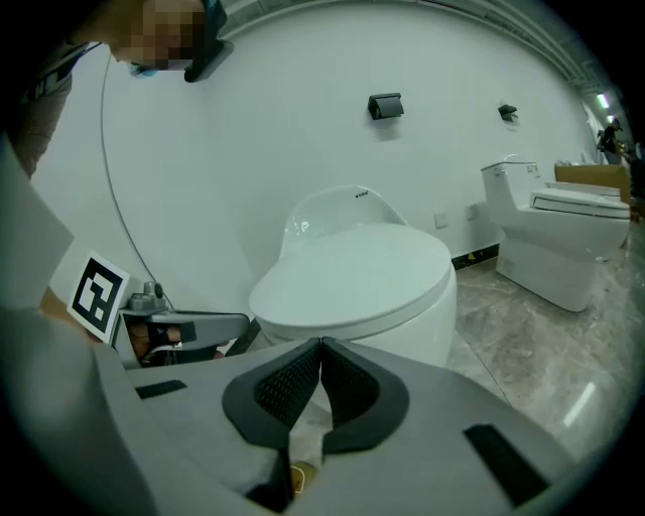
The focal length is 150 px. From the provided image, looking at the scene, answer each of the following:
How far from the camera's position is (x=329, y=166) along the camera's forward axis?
2.530 ft

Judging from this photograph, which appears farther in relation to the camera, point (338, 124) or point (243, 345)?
point (243, 345)

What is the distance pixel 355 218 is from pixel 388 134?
0.619m

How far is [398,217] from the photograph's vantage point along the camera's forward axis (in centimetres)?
44.0

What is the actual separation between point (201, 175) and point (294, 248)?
81.8cm

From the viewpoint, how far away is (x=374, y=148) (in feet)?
2.331

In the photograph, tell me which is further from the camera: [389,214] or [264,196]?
[264,196]

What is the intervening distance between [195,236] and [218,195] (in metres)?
0.369

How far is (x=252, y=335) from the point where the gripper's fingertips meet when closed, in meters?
0.982

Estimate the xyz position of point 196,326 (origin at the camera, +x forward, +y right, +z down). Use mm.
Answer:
(115, -123, 66)

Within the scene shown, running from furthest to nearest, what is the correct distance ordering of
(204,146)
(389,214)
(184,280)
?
1. (204,146)
2. (184,280)
3. (389,214)

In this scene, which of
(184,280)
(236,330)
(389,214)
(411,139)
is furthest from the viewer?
(411,139)

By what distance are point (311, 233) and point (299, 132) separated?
66.8 cm

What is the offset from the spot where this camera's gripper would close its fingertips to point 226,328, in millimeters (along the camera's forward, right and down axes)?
(32, -97, 22)

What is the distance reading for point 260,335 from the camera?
881 millimetres

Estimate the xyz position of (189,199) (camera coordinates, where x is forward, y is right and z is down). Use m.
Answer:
(0.628, -0.713, -0.318)

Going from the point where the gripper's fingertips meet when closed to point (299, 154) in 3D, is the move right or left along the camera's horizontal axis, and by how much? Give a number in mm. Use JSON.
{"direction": "left", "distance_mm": 128}

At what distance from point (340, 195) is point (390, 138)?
1.817 feet

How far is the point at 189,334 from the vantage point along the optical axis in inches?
4.40

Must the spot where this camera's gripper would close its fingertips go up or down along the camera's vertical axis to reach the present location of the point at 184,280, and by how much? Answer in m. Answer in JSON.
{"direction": "down", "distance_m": 0.047}

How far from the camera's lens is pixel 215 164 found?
32.84 inches

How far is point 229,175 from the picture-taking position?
33.42 inches

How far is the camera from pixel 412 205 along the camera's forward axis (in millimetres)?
766

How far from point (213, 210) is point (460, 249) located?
5.159ft

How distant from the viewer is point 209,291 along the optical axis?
25.80 inches

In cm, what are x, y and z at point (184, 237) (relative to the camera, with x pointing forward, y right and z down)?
(57.6, -66.3, -10.1)

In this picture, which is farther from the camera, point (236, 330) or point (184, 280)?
point (184, 280)
